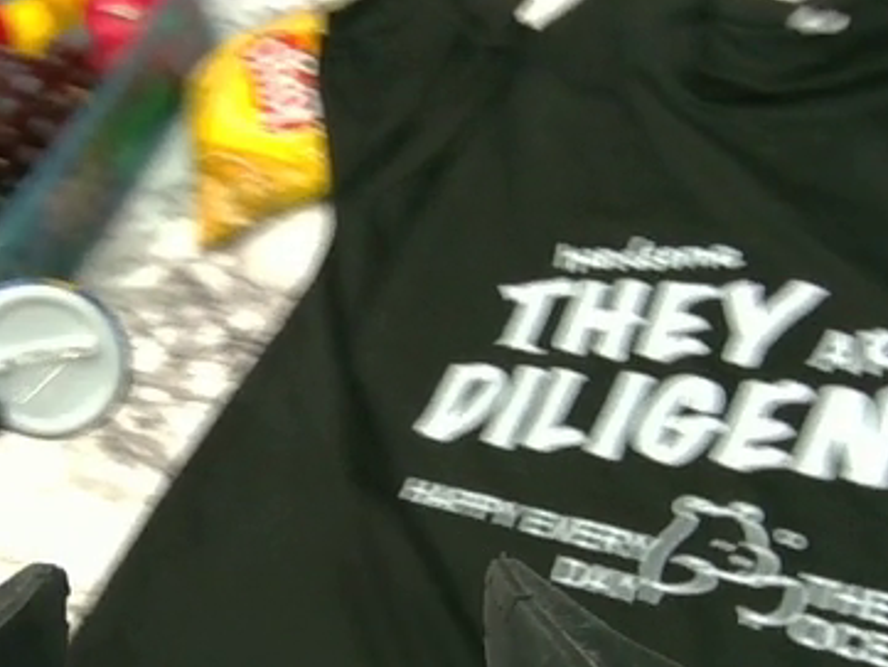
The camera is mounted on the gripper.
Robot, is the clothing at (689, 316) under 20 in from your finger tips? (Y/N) Y
